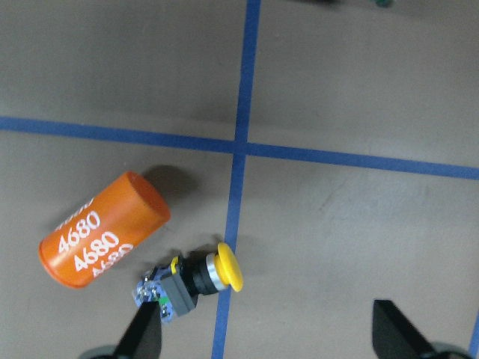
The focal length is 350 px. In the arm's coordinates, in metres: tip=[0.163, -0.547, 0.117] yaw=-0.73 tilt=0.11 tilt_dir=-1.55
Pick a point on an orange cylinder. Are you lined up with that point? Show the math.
Orange cylinder: at (108, 226)
Where the gripper would land: (245, 225)
Offset right in the picture ≈ -0.092 m
Offset up in the picture ≈ 0.018 m
Picture right, in the arm's axes = (cos(yaw), sin(yaw)) = (cos(-0.73), sin(-0.73)) = (0.745, -0.667)
Picture up, in the arm's axes = (-sin(yaw), cos(yaw)) = (0.667, 0.745)
Move = offset right × picture right + offset up × picture up = -0.092 × (0.745, -0.667) + 0.018 × (0.667, 0.745) = (-0.057, 0.075) m
Goal = tip + move = (0.163, -0.547) + (-0.057, 0.075) = (0.106, -0.472) m
Distance to move = √((-0.057)² + 0.075²) = 0.094 m
Lined up (within 0.02 m)? 0.094 ≥ 0.02, so no
